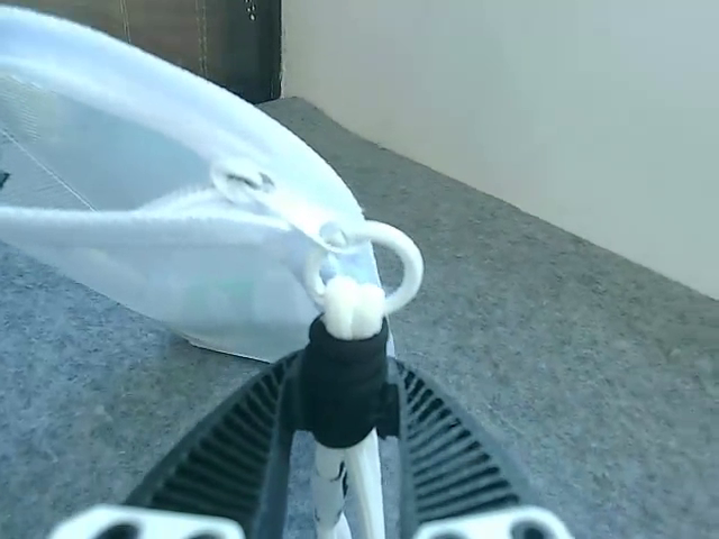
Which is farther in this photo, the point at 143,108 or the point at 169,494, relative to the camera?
the point at 143,108

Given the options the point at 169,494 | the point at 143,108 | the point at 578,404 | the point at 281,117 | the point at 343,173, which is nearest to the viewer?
the point at 169,494

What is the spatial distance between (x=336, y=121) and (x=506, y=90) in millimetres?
246

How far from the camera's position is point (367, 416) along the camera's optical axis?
4.42 inches

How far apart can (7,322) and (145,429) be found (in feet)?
0.398

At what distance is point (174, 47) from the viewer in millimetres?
621

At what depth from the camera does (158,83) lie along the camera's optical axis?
0.104m

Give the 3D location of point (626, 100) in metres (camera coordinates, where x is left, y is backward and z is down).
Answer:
(-0.194, -0.390, -0.130)

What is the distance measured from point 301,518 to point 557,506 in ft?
0.381

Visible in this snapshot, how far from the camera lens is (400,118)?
55.6cm

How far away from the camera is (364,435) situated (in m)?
0.115

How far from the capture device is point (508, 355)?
31.6 cm

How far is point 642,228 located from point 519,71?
169mm

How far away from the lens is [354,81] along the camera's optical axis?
58.7 cm

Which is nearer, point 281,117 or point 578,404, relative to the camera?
point 578,404

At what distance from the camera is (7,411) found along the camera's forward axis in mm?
241

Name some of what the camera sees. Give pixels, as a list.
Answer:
- ring [389,261]

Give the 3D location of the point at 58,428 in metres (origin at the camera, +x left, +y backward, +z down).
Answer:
(0.147, -0.237, 0.074)
